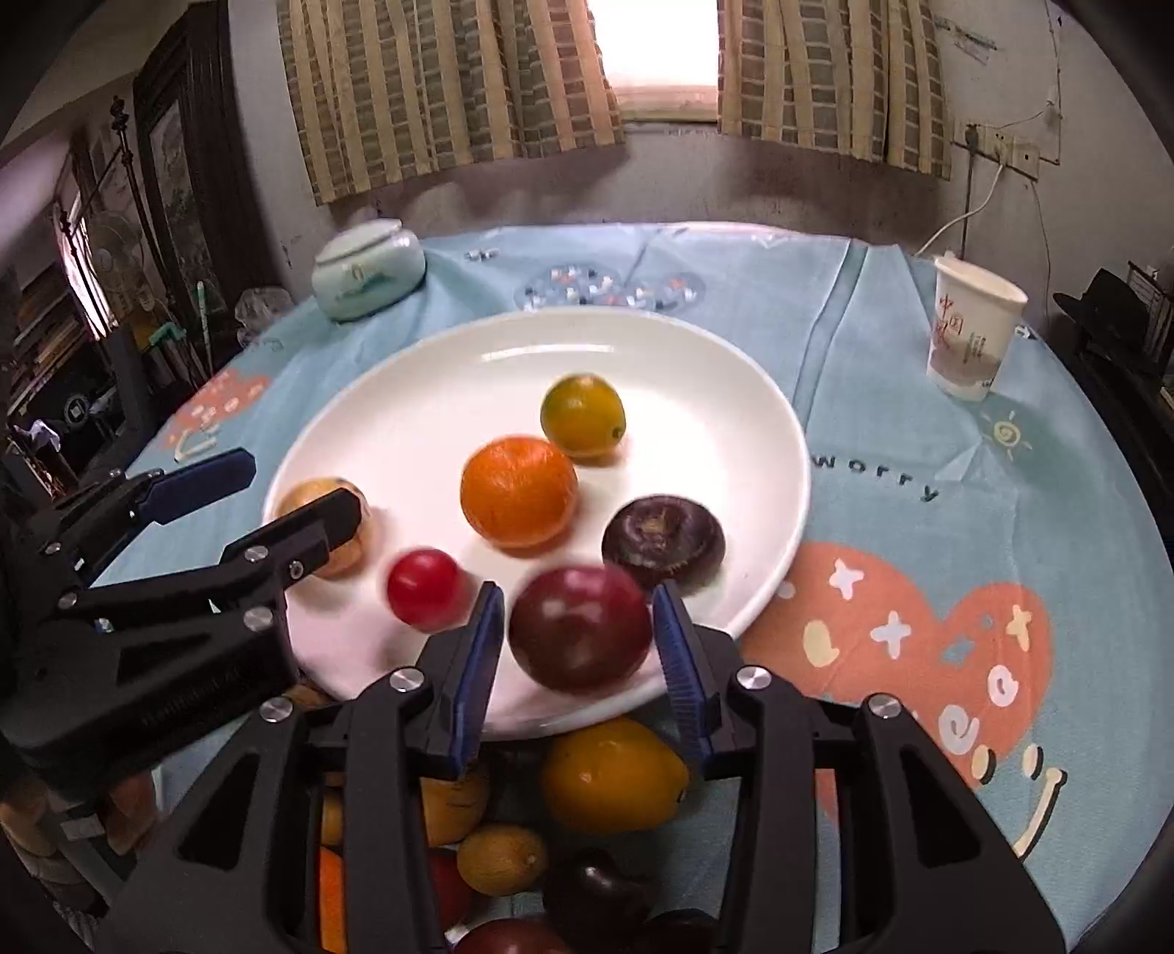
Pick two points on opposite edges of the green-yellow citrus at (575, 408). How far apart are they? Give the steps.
True span: about 4.2 cm
Edge pixels: (551, 387), (618, 446)
Span in the image = sqrt((618 - 551)^2 + (446 - 387)^2) = 89 px
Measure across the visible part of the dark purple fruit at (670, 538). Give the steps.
True span: about 4.4 cm
Edge pixels: (601, 555), (721, 527)
Span in the image = sqrt((721 - 601)^2 + (555 - 527)^2) = 123 px
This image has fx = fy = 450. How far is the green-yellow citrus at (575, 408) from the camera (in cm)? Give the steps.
Depth = focal length * true span / span in the image = 450 * 4.2 / 89 = 21.2 cm
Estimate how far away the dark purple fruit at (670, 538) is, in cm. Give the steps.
Depth = focal length * true span / span in the image = 450 * 4.4 / 123 = 16.1 cm
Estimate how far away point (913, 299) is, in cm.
30.6
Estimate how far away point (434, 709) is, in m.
0.071
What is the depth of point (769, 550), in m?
0.145
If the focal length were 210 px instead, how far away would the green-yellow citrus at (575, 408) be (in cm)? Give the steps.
Depth = focal length * true span / span in the image = 210 * 4.2 / 89 = 9.9 cm
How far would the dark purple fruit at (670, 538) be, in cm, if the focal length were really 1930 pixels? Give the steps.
Depth = focal length * true span / span in the image = 1930 * 4.4 / 123 = 69.0 cm
